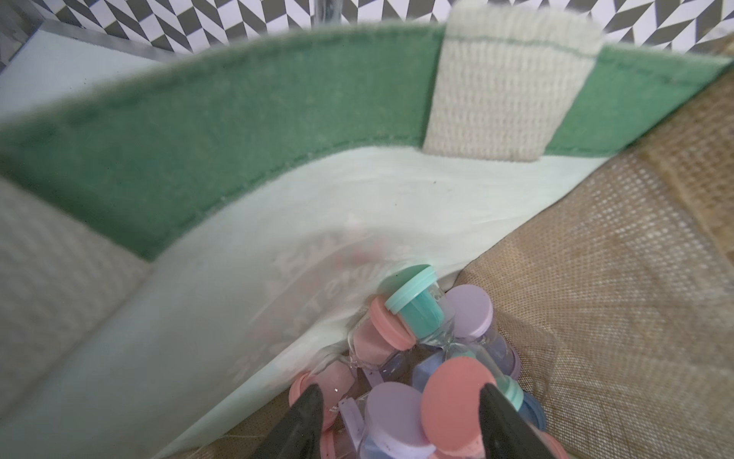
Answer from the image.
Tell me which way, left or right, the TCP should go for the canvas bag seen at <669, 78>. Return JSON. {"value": "right"}
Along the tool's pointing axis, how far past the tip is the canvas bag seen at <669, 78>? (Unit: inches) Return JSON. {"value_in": 0.7}
